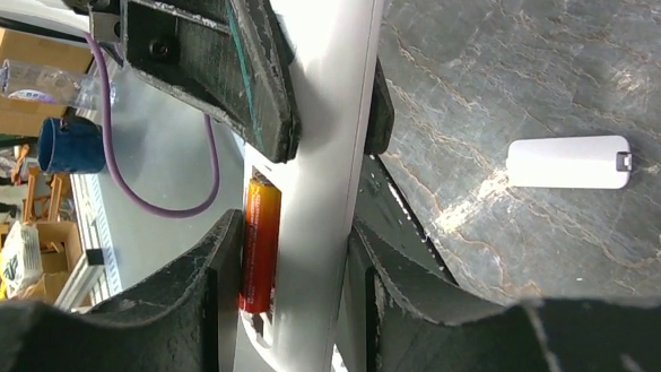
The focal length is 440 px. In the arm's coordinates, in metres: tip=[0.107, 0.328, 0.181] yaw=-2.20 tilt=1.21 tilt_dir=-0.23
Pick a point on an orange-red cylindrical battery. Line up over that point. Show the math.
Orange-red cylindrical battery: at (262, 195)
Going straight down, the gripper lands at: (497, 219)
Gap right in the image ~ 0.014 m, after correcting for the viewing angle (in raw pixels, the point is left of the landing spot)
Gap up in the image ~ 0.005 m
Image right, in the arm's axes = (cos(yaw), sin(yaw)) = (cos(-2.20), sin(-2.20)) = (-0.589, -0.808)
Image up, in the arm's axes = (-sin(yaw), cos(yaw)) = (0.808, -0.589)
Move = gap right * image right + gap up * image up = 0.014 * (-0.589, -0.808) + 0.005 * (0.808, -0.589) = (-0.004, -0.014) m
New position = tip + move = (0.107, 0.328) + (-0.004, -0.014) = (0.103, 0.314) m
Length of the move = sqrt((-0.004)**2 + (-0.014)**2) = 0.015 m
Lined up before the move (within 0.02 m)? 0.015 < 0.02, so yes
